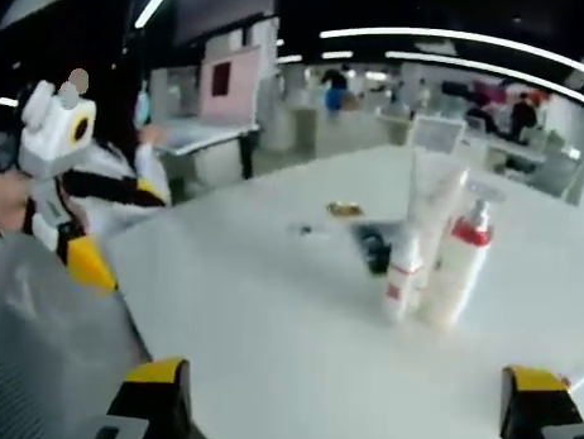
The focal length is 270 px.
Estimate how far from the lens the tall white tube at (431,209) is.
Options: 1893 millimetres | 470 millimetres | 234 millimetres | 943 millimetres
234 millimetres
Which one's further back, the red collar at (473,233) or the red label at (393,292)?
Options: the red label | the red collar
the red label
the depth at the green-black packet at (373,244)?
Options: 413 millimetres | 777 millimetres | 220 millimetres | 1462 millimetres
413 millimetres
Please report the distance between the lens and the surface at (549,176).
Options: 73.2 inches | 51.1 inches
51.1 inches
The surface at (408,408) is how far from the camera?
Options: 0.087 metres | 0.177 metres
0.177 metres
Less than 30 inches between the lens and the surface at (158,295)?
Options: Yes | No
Yes
